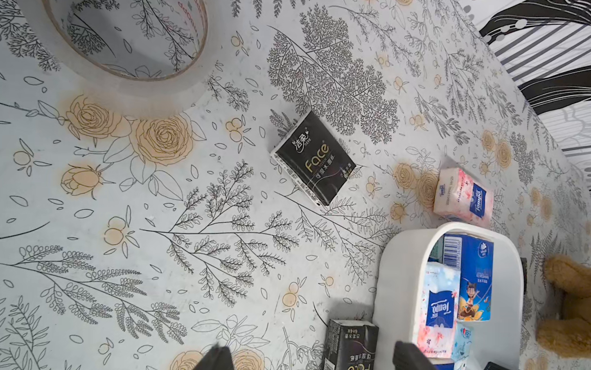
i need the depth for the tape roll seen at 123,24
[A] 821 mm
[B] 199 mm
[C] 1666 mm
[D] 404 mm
[B]
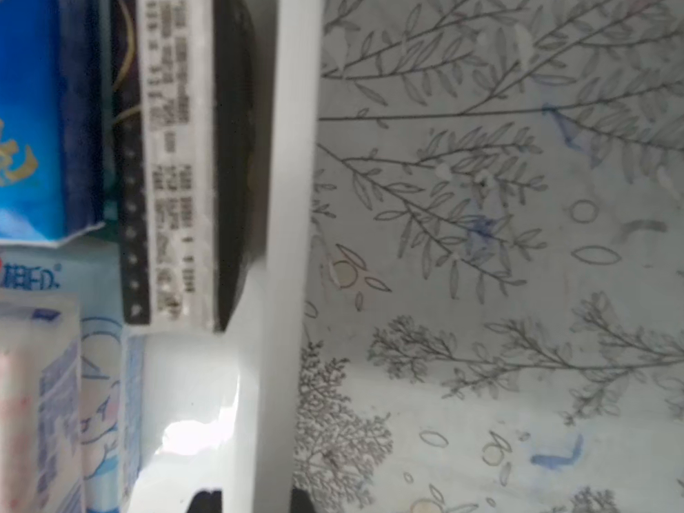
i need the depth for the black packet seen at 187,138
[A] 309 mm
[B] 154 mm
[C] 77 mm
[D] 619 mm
[C]
